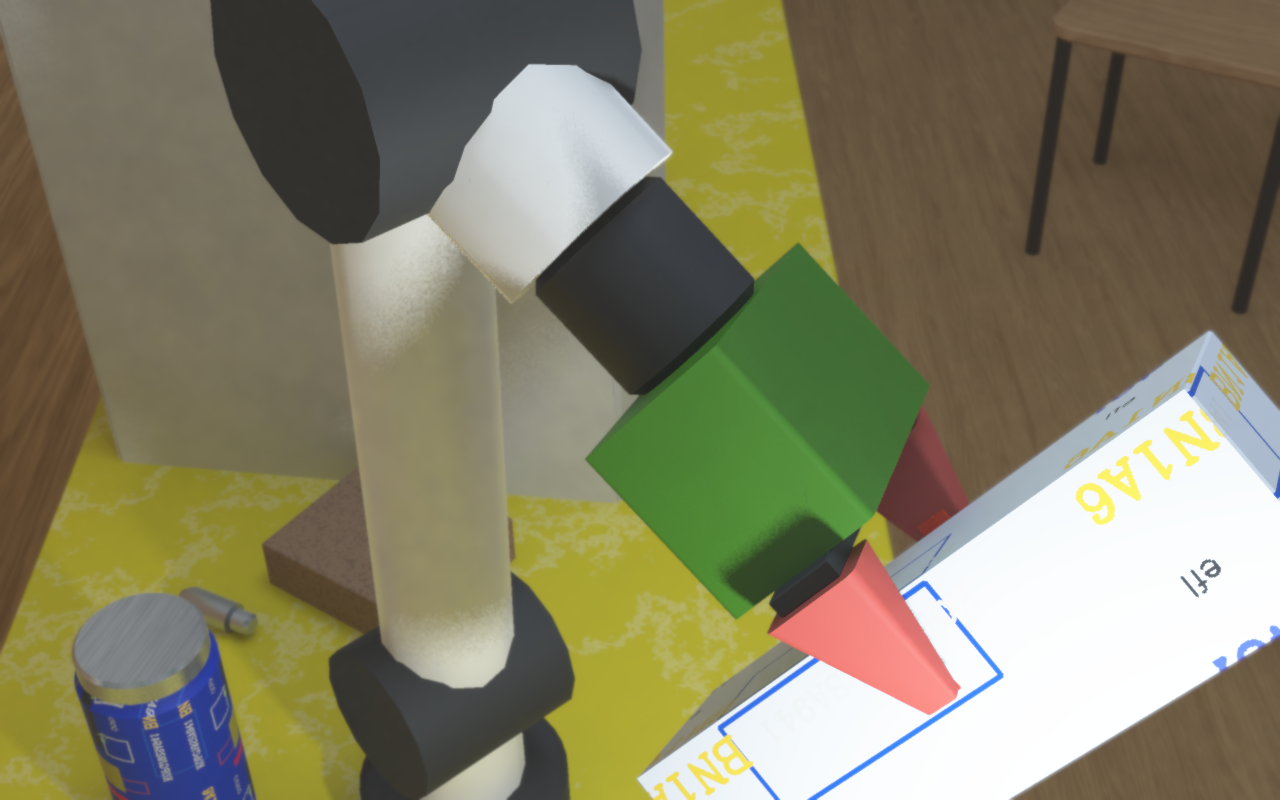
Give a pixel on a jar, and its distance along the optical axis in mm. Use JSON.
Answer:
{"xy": [159, 702], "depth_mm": 792}

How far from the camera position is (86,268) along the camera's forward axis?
1036mm

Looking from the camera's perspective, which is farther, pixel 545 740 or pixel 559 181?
pixel 545 740

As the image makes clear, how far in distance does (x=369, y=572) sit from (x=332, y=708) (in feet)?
0.281

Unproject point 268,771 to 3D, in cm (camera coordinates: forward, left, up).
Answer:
(92.1, 20.8, -20.8)

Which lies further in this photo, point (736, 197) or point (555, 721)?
point (736, 197)

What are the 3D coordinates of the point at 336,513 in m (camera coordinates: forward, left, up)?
(1.037, 0.192, -0.072)

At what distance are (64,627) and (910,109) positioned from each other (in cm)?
274.4

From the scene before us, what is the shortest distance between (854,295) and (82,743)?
2154 mm

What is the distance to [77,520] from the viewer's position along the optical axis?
3.574 ft

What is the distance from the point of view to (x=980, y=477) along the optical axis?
8.342 feet

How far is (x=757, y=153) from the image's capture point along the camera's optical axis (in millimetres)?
1457

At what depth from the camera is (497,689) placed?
800mm

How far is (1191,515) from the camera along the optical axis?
42.5 cm

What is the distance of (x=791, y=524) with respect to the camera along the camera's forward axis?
0.442 m

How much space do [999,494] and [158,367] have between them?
72.5 cm

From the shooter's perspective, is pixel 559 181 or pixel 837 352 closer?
pixel 559 181

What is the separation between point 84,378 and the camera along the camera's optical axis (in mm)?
1780
